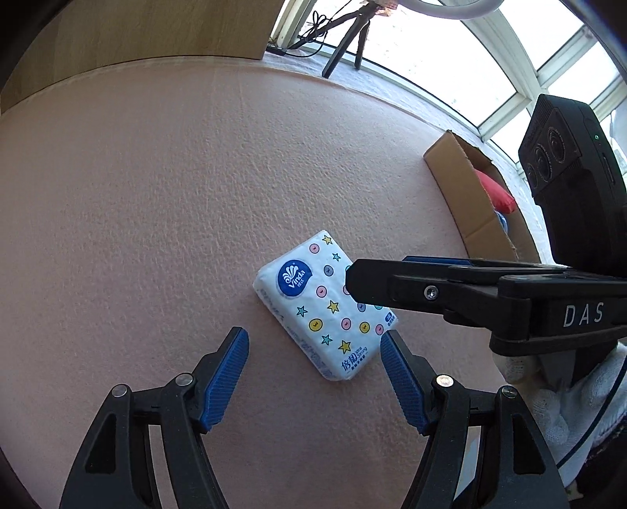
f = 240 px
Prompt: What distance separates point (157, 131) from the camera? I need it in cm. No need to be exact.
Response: That's 15 centimeters.

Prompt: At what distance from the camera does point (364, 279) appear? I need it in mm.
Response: Roughly 98 millimeters from the viewpoint.

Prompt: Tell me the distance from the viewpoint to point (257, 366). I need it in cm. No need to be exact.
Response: I'd say 12 centimeters.

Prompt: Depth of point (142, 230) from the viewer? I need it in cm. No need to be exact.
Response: Roughly 12 centimeters.

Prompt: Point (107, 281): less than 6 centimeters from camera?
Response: Nope

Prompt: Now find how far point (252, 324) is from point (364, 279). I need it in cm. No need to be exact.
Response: ~7 centimeters

